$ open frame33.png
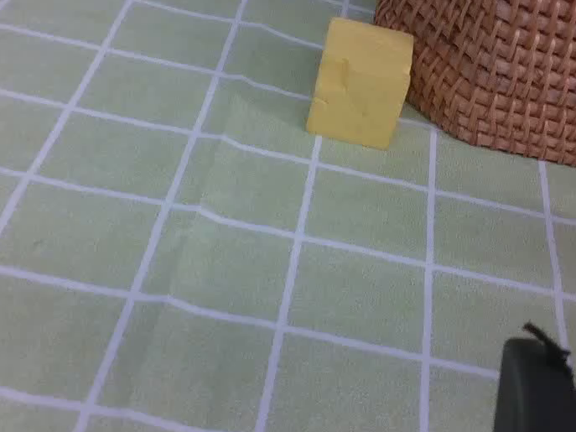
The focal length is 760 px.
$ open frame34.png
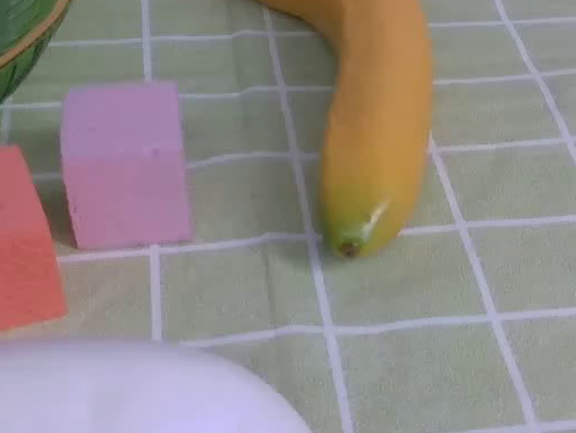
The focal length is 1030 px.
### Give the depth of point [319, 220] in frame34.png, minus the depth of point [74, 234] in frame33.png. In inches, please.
2.4

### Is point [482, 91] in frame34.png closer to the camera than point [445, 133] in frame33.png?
nope

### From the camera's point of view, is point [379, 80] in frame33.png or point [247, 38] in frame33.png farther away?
point [247, 38] in frame33.png

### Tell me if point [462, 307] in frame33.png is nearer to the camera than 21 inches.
yep

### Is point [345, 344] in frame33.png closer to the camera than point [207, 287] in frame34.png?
yep

